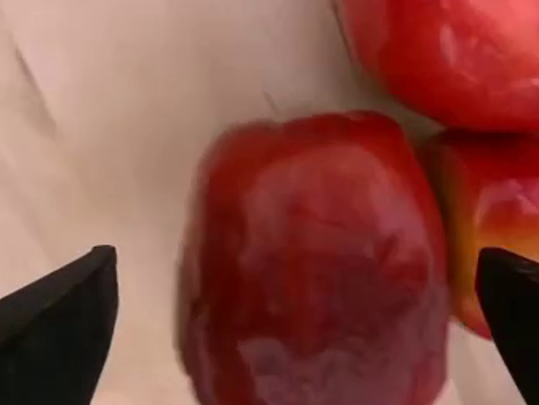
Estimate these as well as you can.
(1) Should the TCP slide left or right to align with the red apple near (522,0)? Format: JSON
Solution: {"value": "right"}
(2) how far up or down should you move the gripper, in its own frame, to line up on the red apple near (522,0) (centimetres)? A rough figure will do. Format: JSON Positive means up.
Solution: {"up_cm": 5}
